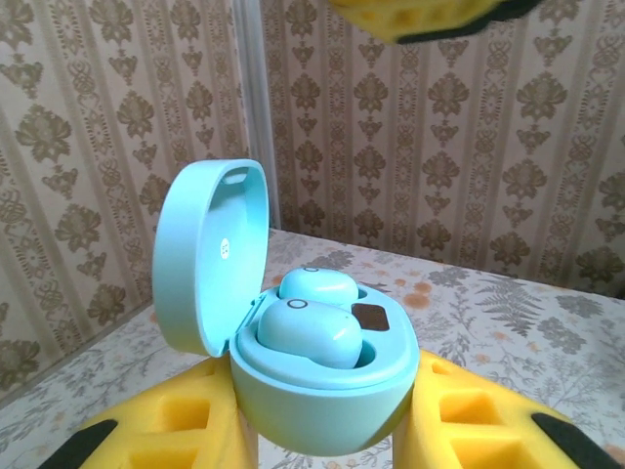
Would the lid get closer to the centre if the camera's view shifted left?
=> yes
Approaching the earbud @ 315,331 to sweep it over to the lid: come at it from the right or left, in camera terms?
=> right
